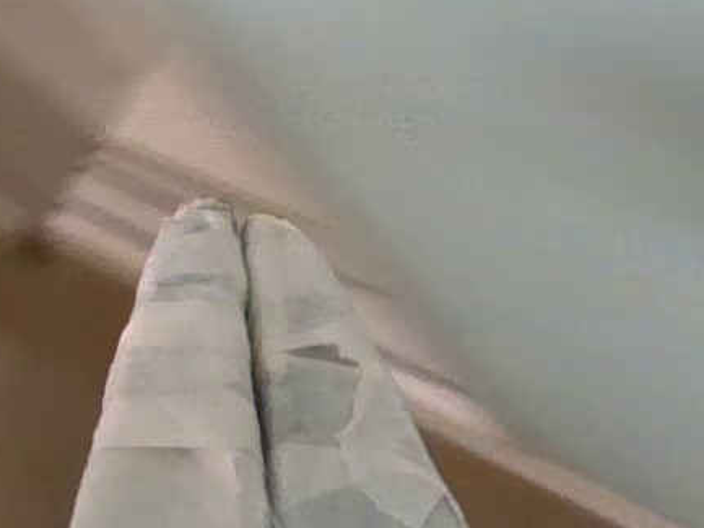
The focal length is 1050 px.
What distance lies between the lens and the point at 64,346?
39.86 inches

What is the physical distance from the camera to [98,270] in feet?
3.376

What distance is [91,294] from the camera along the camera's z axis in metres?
1.025

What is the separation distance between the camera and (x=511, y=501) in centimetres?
85.0

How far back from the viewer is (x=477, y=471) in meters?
0.862

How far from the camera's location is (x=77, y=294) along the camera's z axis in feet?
3.381
